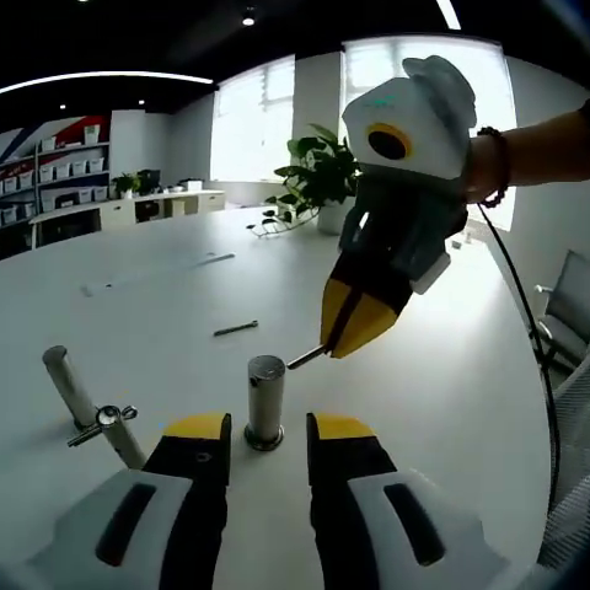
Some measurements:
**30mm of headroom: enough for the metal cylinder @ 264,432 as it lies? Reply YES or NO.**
NO.

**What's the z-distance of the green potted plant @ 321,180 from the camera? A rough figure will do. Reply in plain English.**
693mm.

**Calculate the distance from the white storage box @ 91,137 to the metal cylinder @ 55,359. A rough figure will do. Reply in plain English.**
My estimate is 5566mm.

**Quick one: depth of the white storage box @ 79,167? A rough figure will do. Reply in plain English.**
That's 3535mm.

